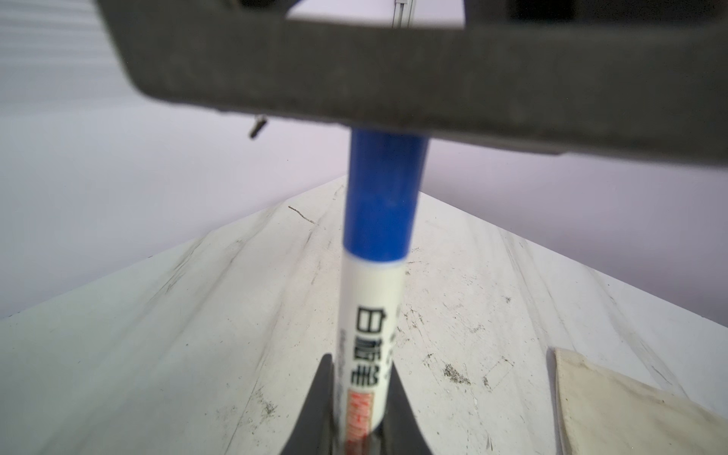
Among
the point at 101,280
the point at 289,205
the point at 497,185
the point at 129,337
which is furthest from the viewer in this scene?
the point at 497,185

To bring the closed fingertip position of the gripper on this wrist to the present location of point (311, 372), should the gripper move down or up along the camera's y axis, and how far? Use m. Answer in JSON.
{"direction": "down", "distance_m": 0.087}

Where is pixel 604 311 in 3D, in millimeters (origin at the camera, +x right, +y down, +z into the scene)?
(343, 115, 356)

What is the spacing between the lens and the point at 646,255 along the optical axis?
450mm

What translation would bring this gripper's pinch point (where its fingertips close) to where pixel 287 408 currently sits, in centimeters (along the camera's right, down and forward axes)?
(-6.3, 10.2, 13.1)

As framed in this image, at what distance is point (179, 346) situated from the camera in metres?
0.259

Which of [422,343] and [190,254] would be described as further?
[190,254]

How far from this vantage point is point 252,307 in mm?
303

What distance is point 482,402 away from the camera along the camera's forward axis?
0.246 meters

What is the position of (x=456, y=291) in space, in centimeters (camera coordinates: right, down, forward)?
(13.7, 8.9, 35.8)

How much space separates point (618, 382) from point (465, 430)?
18.1 centimetres

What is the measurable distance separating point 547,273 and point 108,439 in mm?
545

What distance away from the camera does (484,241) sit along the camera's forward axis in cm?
46.0

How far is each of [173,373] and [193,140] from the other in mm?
258

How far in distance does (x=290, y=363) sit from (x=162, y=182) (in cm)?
26.4

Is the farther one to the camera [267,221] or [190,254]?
[267,221]

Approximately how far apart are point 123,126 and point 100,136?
0.022 meters

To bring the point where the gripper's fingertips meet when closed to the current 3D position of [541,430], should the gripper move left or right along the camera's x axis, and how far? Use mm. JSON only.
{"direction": "right", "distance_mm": 166}

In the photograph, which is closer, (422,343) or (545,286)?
(422,343)

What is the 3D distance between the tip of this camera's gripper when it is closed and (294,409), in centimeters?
17.6

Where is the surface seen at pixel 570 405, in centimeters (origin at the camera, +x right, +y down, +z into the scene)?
(20.4, 16.3, 24.6)

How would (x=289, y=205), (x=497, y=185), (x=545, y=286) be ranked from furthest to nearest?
(x=497, y=185) → (x=289, y=205) → (x=545, y=286)

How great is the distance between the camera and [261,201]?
46.0cm

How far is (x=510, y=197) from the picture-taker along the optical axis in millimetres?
541

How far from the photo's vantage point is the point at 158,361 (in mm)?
245

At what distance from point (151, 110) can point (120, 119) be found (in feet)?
0.103

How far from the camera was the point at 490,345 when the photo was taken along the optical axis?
297 millimetres
